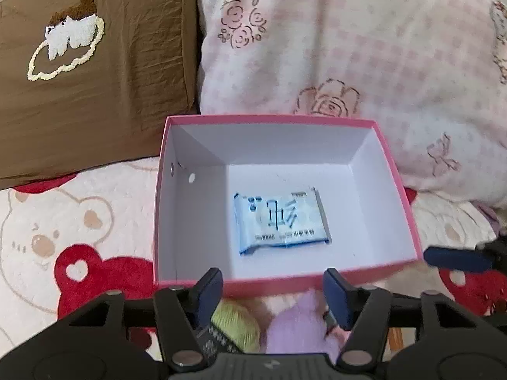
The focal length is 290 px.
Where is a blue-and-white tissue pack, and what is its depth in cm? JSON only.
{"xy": [289, 220], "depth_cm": 37.7}
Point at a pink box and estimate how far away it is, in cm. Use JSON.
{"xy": [212, 157], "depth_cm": 40.5}
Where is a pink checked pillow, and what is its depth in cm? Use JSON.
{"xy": [413, 51], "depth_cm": 31.9}
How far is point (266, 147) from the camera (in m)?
0.400
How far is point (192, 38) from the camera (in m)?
0.345
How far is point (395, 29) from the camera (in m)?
0.303
